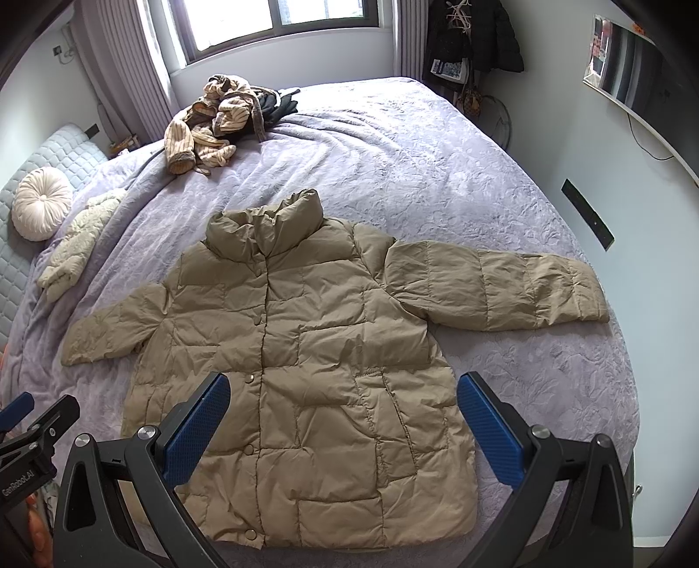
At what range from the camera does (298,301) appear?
1.372 ft

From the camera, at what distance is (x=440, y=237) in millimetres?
466

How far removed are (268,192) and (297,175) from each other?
0.088 metres

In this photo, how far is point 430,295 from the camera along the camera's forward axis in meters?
0.378

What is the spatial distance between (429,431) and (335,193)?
0.493m

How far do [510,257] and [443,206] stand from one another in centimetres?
17.9

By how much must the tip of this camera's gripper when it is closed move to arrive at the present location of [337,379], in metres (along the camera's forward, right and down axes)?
(0.196, -0.009, 0.067)

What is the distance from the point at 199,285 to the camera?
0.445 metres

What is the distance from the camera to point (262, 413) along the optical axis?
12.24 inches

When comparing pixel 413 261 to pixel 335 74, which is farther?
pixel 335 74

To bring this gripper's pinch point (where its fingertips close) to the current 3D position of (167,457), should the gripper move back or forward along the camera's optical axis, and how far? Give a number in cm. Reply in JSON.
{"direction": "back", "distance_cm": 6.9}

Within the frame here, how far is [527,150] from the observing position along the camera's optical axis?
115.1 cm

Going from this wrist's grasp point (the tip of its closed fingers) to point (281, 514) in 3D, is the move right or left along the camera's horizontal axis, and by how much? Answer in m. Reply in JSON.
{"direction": "left", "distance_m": 0.071}

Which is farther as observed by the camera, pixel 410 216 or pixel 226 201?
pixel 226 201

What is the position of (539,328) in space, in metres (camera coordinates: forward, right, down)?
(0.344, 0.314, 0.050)

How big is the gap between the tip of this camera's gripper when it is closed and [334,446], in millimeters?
203

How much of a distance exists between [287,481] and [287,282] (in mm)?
305

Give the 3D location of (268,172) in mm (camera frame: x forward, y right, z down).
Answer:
(642, -200, -332)

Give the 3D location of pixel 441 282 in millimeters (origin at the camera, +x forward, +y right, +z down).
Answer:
(389, 149, -22)

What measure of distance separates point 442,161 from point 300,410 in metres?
0.651

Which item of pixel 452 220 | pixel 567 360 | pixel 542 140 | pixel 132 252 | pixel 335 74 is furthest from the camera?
pixel 335 74

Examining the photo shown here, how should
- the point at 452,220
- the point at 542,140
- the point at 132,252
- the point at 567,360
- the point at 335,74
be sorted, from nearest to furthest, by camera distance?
the point at 567,360 < the point at 452,220 < the point at 132,252 < the point at 542,140 < the point at 335,74

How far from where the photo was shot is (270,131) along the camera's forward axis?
2.560 ft

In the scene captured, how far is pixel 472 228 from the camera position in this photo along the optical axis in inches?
18.39

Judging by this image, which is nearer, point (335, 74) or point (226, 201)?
point (226, 201)

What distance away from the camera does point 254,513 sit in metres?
0.221

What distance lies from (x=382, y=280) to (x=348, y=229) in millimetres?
121
